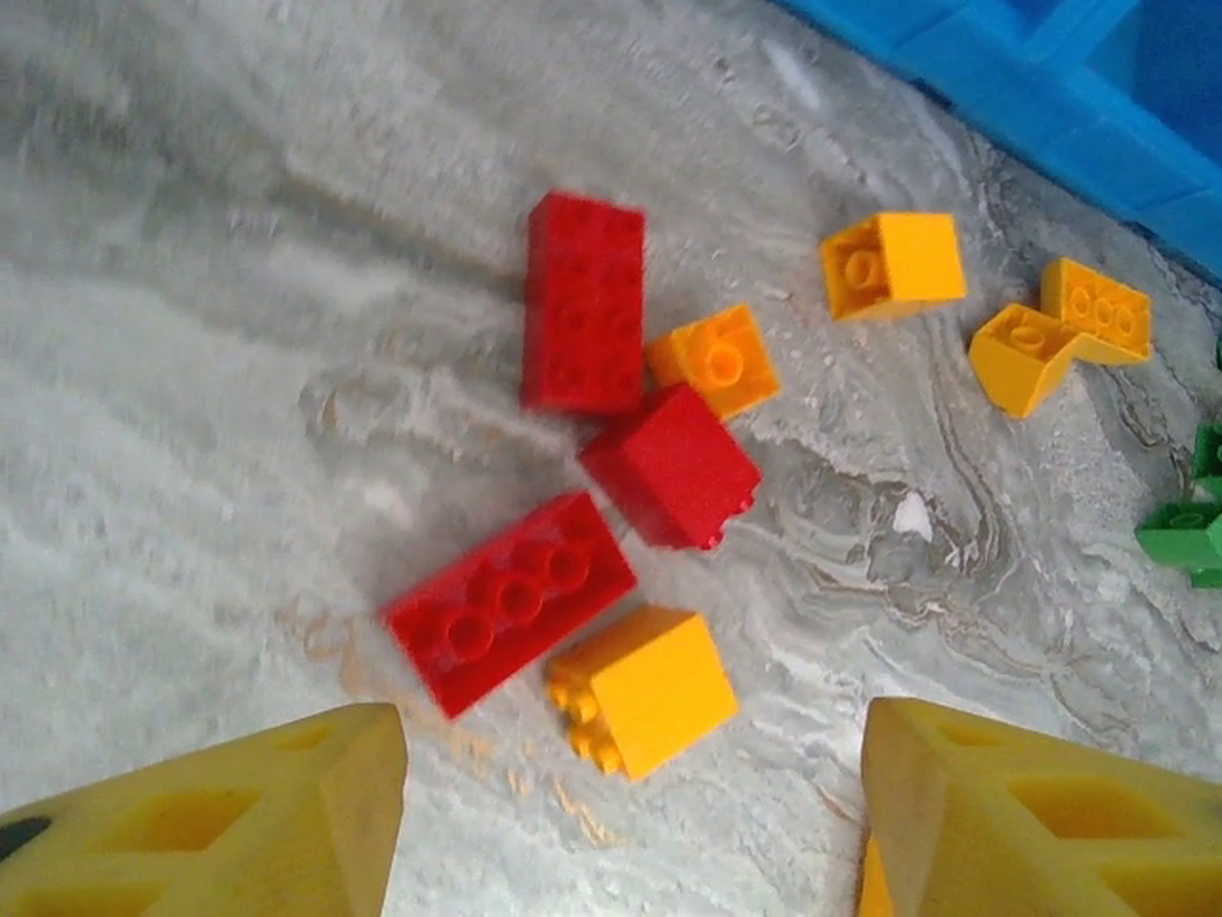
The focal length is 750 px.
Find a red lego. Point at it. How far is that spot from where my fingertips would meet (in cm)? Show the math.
Where the fingertips would meet: pixel (630, 741), depth ≈ 9.3 cm
Red lego: pixel (531, 583), depth ≈ 20.1 cm
Ahead = object depth − fingertip depth = 20.1 − 9.3 = 10.8 cm
Right of the fingertips ≈ -2.5 cm
Down from the fingertips ≈ -0.2 cm
Straight-line distance = √(ahead² + right² + down²) = √(10.8² + (-2.5)² + (-0.2)²) = 11.1 cm
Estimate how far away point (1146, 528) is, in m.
0.362
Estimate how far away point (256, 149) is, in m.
0.201
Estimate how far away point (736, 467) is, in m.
0.223
